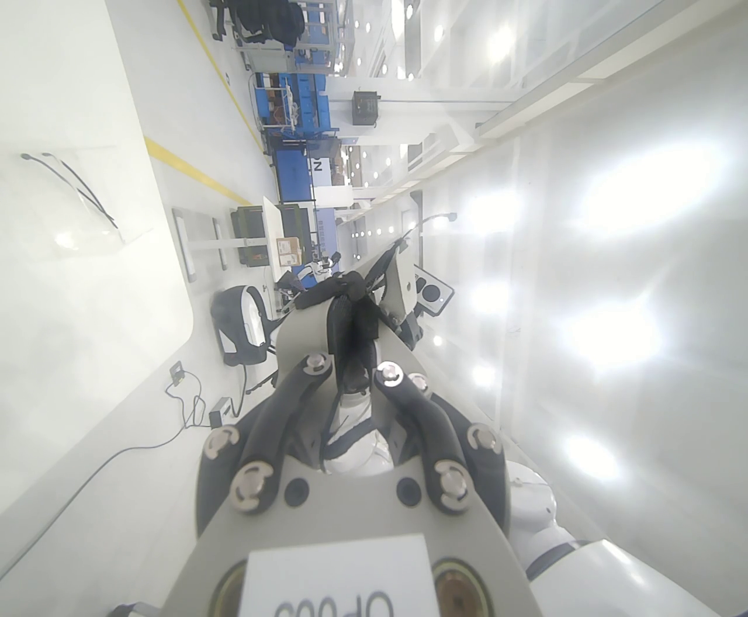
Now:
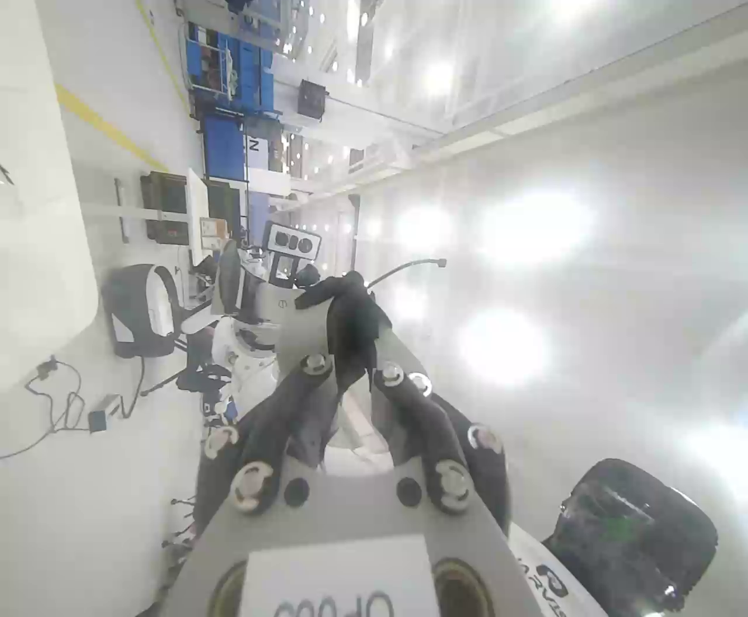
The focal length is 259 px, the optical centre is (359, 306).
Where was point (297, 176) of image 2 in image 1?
[358, 186]
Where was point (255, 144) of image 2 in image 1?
[318, 164]
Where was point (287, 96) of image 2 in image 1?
[342, 112]
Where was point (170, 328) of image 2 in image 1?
[262, 339]
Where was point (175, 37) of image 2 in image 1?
[246, 89]
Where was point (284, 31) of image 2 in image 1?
[333, 51]
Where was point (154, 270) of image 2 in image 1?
[246, 290]
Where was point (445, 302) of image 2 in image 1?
[534, 291]
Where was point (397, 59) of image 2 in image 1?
[448, 39]
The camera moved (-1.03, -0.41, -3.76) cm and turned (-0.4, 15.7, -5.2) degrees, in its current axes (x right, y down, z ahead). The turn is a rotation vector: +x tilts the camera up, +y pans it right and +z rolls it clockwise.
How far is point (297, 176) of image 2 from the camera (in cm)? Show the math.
In image 1: (358, 186)
Lens distortion: small
With the camera's turn undone = (358, 186) rotated by (0.4, -15.7, 5.2) degrees = (297, 177)
Parallax in y = 177 − 176 = 1 px, too small to triangulate
Depth by eye ≈ 729.6 cm
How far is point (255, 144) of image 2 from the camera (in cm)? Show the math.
In image 1: (318, 164)
Lens distortion: small
With the camera's turn undone = (318, 164) rotated by (0.4, -15.7, 5.2) degrees = (255, 143)
Parallax in y = 143 − 144 = -1 px, too small to triangulate
Depth by eye ≈ 588.8 cm
